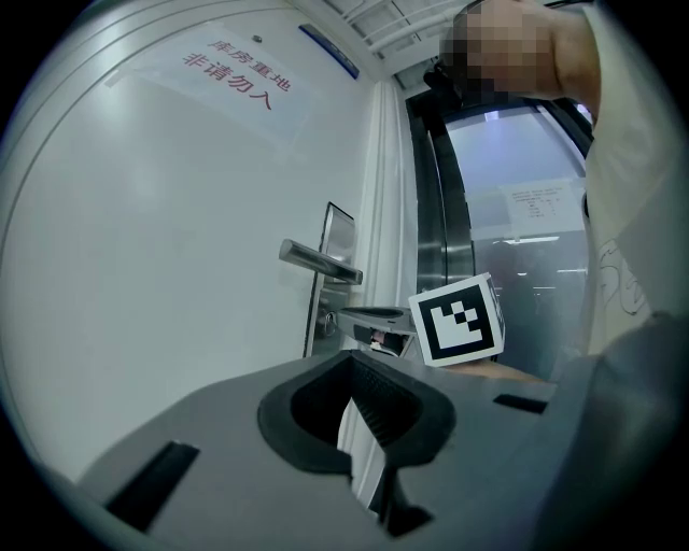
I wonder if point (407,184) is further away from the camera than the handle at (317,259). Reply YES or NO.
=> YES
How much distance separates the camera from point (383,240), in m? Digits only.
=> 0.340
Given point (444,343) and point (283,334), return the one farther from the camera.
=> point (283,334)
